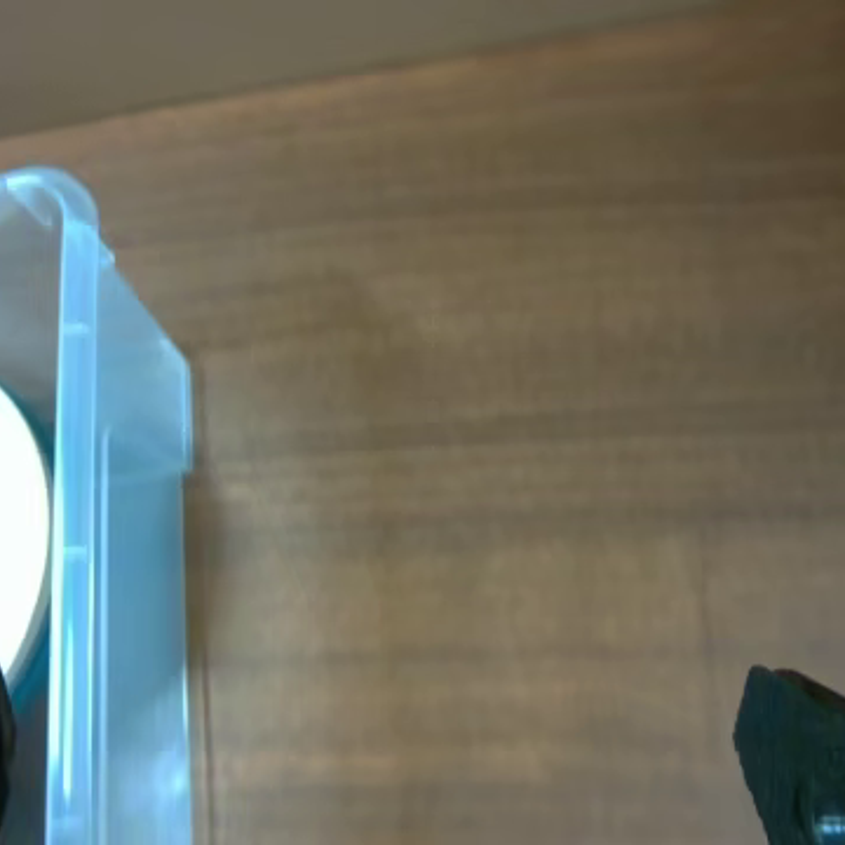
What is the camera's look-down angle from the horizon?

71°

